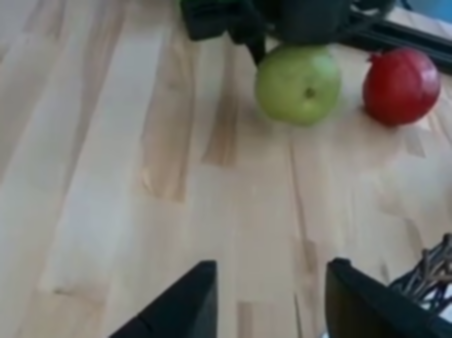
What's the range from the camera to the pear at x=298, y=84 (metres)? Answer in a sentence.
From the lens, the pear at x=298, y=84 is about 0.38 m away.
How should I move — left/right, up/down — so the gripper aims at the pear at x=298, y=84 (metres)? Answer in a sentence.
The planar move that aligns the end effector with the pear at x=298, y=84 is 0.04 m to the right and 0.02 m up.
